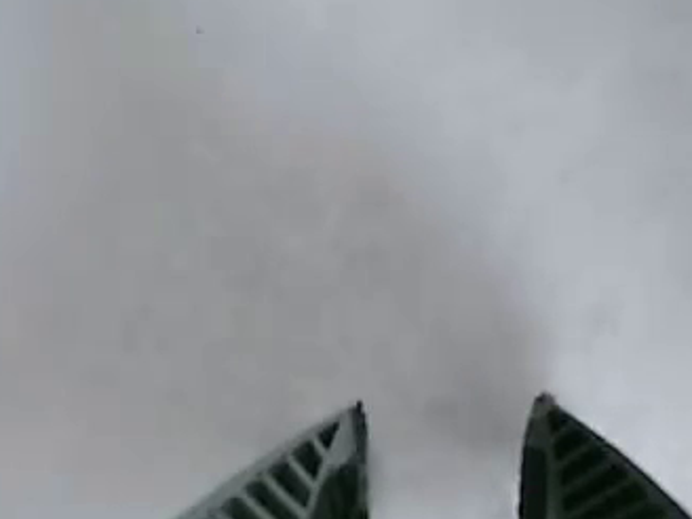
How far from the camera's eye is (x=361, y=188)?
136mm

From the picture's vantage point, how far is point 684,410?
0.129m

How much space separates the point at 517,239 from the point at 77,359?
0.221ft

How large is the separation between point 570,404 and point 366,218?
3.9 cm

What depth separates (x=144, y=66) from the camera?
0.464 ft

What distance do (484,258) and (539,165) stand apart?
15mm

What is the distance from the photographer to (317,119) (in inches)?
5.40

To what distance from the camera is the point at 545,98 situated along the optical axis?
13.1 centimetres

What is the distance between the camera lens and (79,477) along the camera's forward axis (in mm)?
145

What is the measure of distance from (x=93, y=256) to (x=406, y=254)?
46 millimetres

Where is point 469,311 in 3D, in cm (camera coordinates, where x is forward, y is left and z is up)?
(13.4, -1.7, -0.7)

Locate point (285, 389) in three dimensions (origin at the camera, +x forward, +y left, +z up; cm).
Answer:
(13.9, 0.9, -1.9)

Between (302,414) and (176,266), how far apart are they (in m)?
0.028

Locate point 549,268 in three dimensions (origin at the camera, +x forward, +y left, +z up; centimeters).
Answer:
(13.2, -2.8, -0.1)

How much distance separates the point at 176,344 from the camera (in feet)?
0.465

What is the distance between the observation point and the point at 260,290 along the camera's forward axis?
13.9 centimetres

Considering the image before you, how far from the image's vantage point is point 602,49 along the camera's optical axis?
0.425ft
